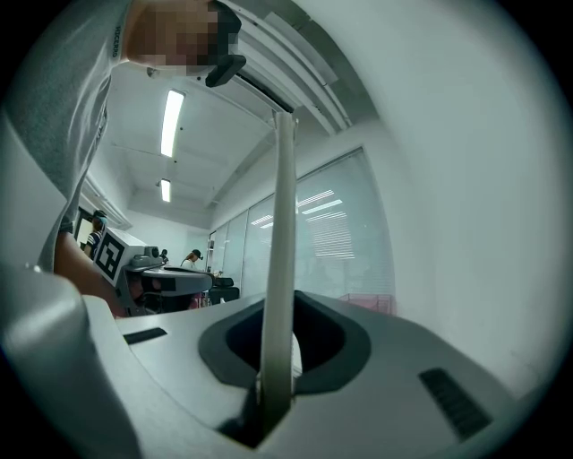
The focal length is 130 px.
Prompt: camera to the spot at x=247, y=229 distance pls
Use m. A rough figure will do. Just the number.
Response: 2.2

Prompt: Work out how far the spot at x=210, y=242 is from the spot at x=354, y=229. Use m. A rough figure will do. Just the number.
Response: 4.2

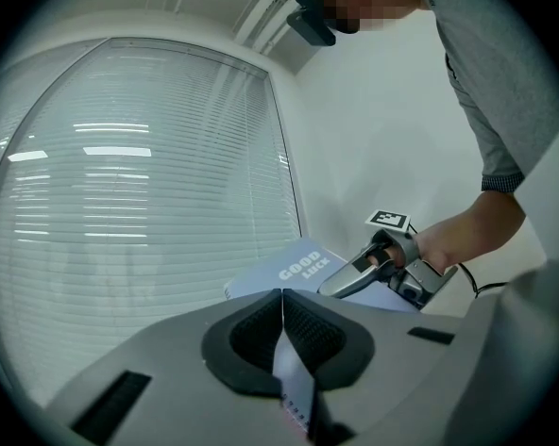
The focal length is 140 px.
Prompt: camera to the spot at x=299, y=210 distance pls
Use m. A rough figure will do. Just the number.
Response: 0.5

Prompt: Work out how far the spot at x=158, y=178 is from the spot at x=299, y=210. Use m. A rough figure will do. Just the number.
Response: 0.4

